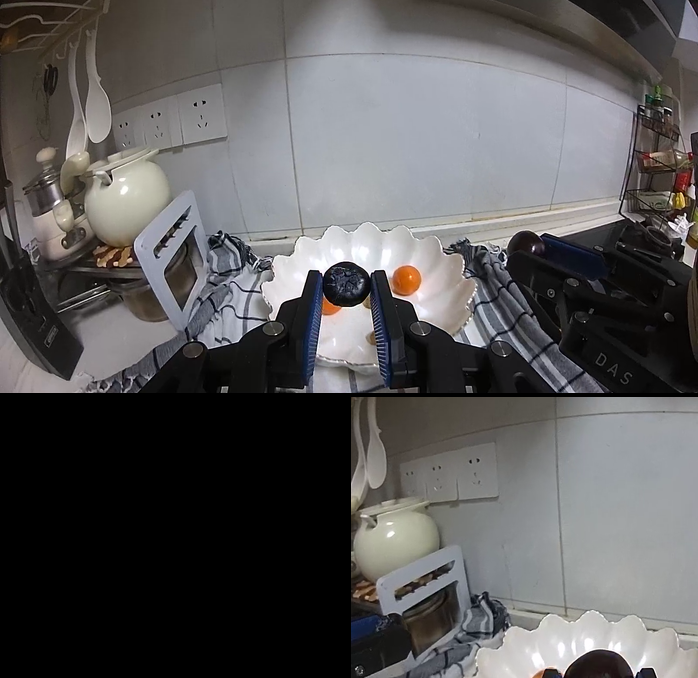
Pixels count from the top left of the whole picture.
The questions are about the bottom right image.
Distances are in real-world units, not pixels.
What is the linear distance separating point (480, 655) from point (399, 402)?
53.5 cm

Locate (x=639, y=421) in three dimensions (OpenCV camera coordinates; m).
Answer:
(0.140, -0.157, 0.379)

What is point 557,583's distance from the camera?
50.3 centimetres

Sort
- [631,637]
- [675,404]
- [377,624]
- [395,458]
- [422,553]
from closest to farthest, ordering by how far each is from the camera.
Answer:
1. [377,624]
2. [675,404]
3. [631,637]
4. [422,553]
5. [395,458]

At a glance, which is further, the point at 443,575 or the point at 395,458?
the point at 395,458

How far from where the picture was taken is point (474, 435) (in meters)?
0.519

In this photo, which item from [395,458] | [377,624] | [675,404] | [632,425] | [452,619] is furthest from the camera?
[395,458]

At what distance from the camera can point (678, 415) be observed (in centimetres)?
35.0

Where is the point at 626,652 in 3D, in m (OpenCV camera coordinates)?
(0.139, 0.162, 0.407)

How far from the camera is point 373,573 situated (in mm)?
489

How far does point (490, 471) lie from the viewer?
514 millimetres

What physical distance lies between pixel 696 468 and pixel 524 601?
353mm

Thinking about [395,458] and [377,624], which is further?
[395,458]

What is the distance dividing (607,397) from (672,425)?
96 millimetres

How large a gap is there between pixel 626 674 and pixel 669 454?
340 millimetres

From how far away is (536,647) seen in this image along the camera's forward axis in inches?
16.89

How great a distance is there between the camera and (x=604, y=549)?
0.447 metres

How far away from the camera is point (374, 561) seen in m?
0.479

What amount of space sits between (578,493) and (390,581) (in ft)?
0.961

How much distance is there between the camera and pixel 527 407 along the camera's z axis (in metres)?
0.459

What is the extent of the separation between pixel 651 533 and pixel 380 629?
1.164 ft

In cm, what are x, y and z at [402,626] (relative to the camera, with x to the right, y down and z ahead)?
(-6.8, 4.5, 16.0)

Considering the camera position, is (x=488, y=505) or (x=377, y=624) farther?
(x=488, y=505)
